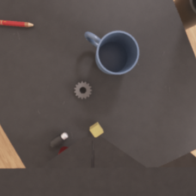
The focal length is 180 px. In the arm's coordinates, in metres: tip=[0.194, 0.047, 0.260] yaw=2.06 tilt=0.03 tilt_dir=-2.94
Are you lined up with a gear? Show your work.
Gear: at (83, 94)
Where the gripper would land: (91, 93)
Gap right in the image ≈ -0.021 m
Gap up in the image ≈ 0.000 m
Image right, in the arm's axes = (cos(yaw), sin(yaw)) = (cos(2.06), sin(2.06)) = (-0.470, 0.883)
Image up, in the arm's axes = (-sin(yaw), cos(yaw)) = (-0.883, -0.470)
Move = gap right * image right + gap up * image up = -0.021 * (-0.470, 0.883) + 0.000 * (-0.883, -0.470) = (0.010, -0.019) m
Goal = tip + move = (0.194, 0.047) + (0.010, -0.019) = (0.204, 0.028) m
Length of the move = sqrt(0.010^2 + (-0.019)^2) = 0.021 m
Lined up (within 0.02 m)? 0.021 >= 0.02, so no
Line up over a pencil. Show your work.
Pencil: at (11, 23)
Where the gripper would land: (91, 93)
Gap right in the image ≈ -0.182 m
Gap up in the image ≈ 0.160 m
Image right, in the arm's axes = (cos(yaw), sin(yaw)) = (cos(2.06), sin(2.06)) = (-0.470, 0.883)
Image up, in the arm's axes = (-sin(yaw), cos(yaw)) = (-0.883, -0.470)
Move = gap right * image right + gap up * image up = -0.182 * (-0.470, 0.883) + 0.160 * (-0.883, -0.470) = (-0.056, -0.236) m
Goal = tip + move = (0.194, 0.047) + (-0.056, -0.236) = (0.138, -0.189) m
Length of the move = sqrt((-0.056)^2 + (-0.236)^2) = 0.243 m
Lined up before moving (within 0.02 m)? 0.243 >= 0.02, so no
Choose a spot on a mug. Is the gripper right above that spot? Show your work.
Mug: at (115, 51)
Where the gripper would land: (91, 93)
Gap right in the image ≈ 0.055 m
Gap up in the image ≈ 0.101 m
Image right, in the arm's axes = (cos(yaw), sin(yaw)) = (cos(2.06), sin(2.06)) = (-0.470, 0.883)
Image up, in the arm's axes = (-sin(yaw), cos(yaw)) = (-0.883, -0.470)
Move = gap right * image right + gap up * image up = 0.055 * (-0.470, 0.883) + 0.101 * (-0.883, -0.470) = (-0.115, 0.001) m
Goal = tip + move = (0.194, 0.047) + (-0.115, 0.001) = (0.079, 0.048) m
Length of the move = sqrt((-0.115)^2 + 0.001^2) = 0.115 m
Lined up (within 0.02 m)? 0.115 >= 0.02, so no
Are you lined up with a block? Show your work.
Block: at (96, 129)
Where the gripper would land: (91, 93)
Gap right in the image ≈ 0.012 m
Gap up in the image ≈ -0.084 m
Image right, in the arm's axes = (cos(yaw), sin(yaw)) = (cos(2.06), sin(2.06)) = (-0.470, 0.883)
Image up, in the arm's axes = (-sin(yaw), cos(yaw)) = (-0.883, -0.470)
Move = gap right * image right + gap up * image up = 0.012 * (-0.470, 0.883) + (-0.084) * (-0.883, -0.470) = (0.069, 0.050) m
Goal = tip + move = (0.194, 0.047) + (0.069, 0.050) = (0.263, 0.097) m
Length of the move = sqrt(0.069^2 + 0.050^2) = 0.085 m
Lined up (within 0.02 m)? 0.085 >= 0.02, so no
